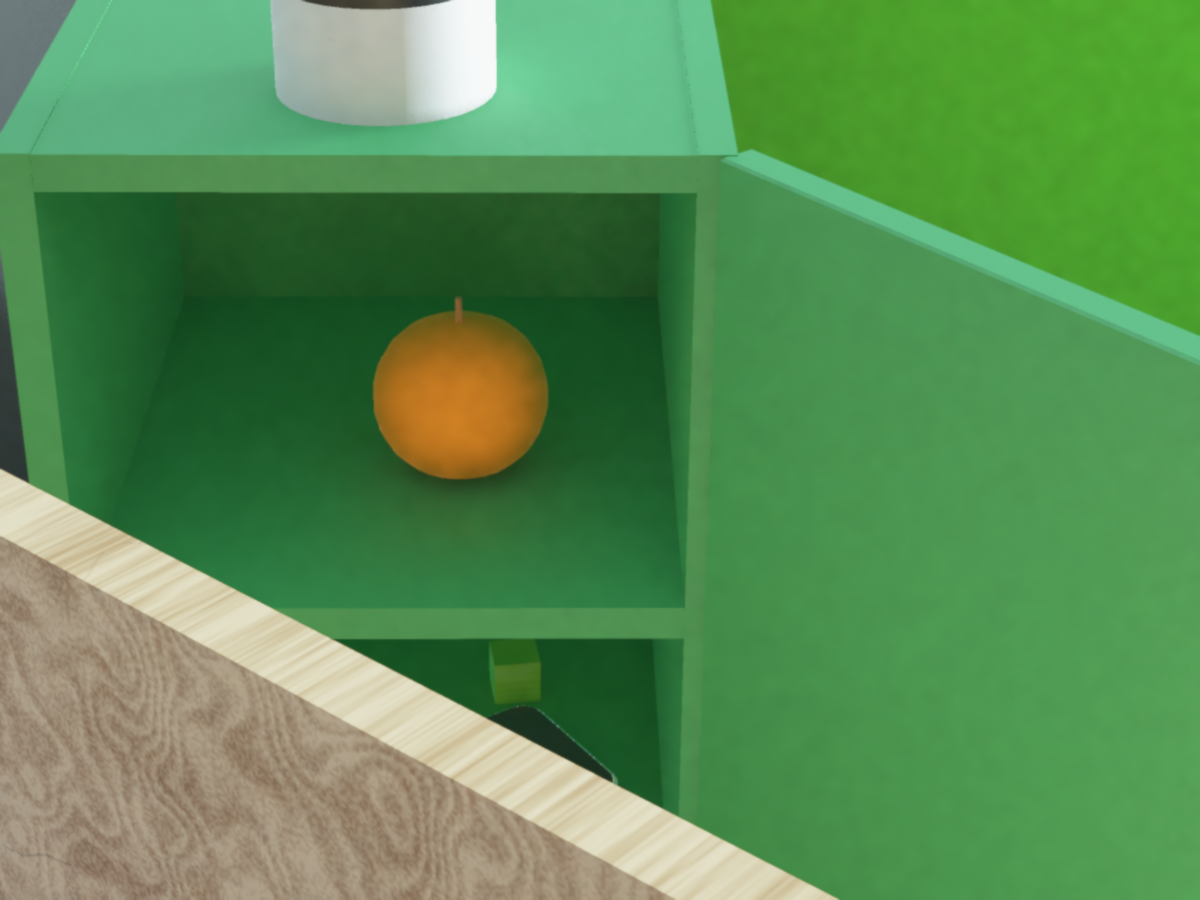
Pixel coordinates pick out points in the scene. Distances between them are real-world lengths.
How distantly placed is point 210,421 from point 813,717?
0.298m

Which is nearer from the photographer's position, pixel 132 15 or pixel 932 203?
pixel 132 15

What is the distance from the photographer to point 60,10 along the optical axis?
140.7cm

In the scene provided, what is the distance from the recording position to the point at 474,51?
79.4 centimetres

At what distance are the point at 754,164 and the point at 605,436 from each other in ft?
0.738

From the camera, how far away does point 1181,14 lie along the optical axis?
1.472 meters

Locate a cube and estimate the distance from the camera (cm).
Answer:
[514, 670], 109.1 cm

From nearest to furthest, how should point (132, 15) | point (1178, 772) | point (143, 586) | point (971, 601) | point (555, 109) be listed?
point (143, 586), point (1178, 772), point (971, 601), point (555, 109), point (132, 15)

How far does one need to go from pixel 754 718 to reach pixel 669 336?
7.47 inches

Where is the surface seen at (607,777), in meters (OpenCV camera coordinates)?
(0.003, 0.143, 1.035)

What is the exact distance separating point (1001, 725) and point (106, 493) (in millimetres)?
352

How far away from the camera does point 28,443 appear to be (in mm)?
814

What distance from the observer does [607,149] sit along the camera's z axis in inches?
30.38

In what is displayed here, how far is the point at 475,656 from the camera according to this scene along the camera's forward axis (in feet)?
3.717

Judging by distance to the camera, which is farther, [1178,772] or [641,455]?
[641,455]

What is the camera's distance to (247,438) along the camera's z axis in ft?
3.149

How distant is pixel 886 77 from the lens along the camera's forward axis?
1.636m

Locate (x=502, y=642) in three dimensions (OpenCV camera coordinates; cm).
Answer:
(-4.5, 9.0, 110.5)
